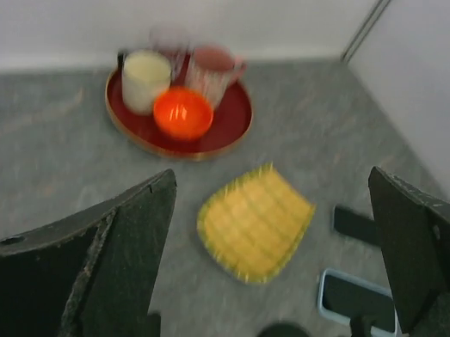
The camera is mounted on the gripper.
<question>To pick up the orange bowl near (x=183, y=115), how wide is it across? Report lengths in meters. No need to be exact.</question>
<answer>About 0.11 m.</answer>
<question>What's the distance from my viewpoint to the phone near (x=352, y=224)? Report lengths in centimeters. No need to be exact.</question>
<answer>About 69 cm.</answer>
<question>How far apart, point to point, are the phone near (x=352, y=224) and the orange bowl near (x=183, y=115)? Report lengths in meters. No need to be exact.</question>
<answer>About 0.41 m.</answer>
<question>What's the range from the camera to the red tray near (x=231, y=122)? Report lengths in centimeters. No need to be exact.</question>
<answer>About 74 cm.</answer>
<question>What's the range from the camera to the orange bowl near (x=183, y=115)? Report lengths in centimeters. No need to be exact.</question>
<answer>About 67 cm.</answer>
